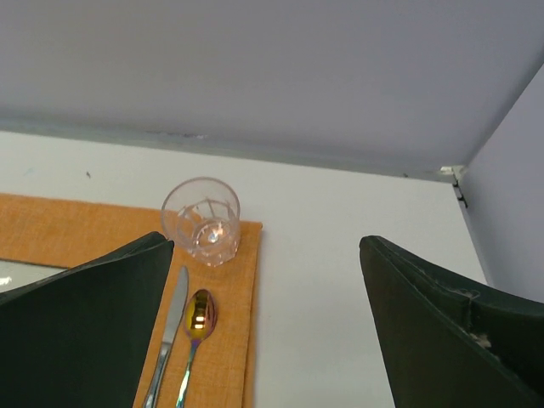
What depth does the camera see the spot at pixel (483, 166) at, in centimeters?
51.6 centimeters

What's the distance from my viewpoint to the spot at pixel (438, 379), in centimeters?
8.2 centimeters

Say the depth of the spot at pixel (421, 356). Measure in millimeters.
92 millimeters

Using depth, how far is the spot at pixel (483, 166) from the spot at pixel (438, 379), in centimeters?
53.1 centimeters

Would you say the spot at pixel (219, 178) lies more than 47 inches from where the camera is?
nope

